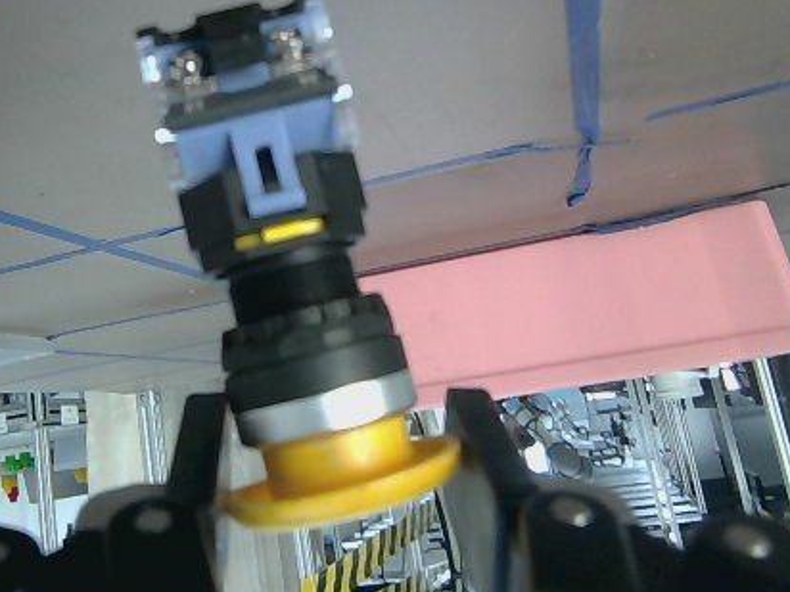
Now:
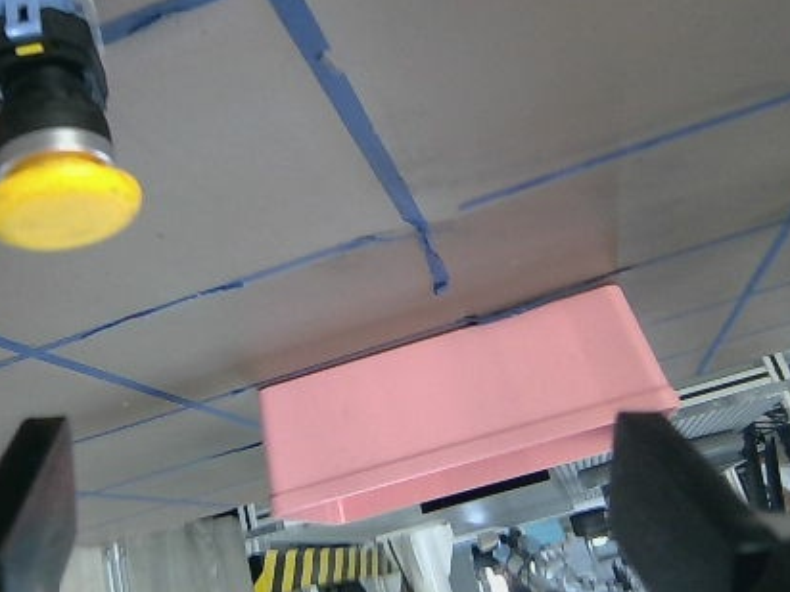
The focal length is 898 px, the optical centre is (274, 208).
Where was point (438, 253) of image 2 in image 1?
[592, 164]
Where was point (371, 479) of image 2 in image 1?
hidden
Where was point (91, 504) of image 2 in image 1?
[136, 365]
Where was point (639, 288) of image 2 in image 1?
[784, 204]
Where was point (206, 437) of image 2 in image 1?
hidden
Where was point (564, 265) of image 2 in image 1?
[721, 179]
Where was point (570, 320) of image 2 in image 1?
[704, 237]
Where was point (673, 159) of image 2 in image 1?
out of view
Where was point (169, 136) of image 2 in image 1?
[334, 19]
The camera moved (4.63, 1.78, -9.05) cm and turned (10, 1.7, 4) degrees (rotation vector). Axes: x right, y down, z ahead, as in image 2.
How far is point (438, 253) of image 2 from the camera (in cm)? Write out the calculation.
Same point in image 1: (592, 164)
Lens distortion: small
With the camera's turn undone = (592, 164) rotated by (-10, -1.7, -4) degrees = (565, 300)
Parallax in x = 565 - 438 = 127 px
Pixels from centre = 565 - 274 = 291 px
Depth = (focal length * move right - pixels from centre * move ahead) / parallax = (898 * 4.63 - 291 * (-9.05)) / 127 = (4157.74 - (-2633.55)) / 127 = 6791.29 / 127 = 53.5 cm
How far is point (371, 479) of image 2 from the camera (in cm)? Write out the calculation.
Same point in image 1: hidden, so can't triangulate
Estimated depth ~ 68.0 cm
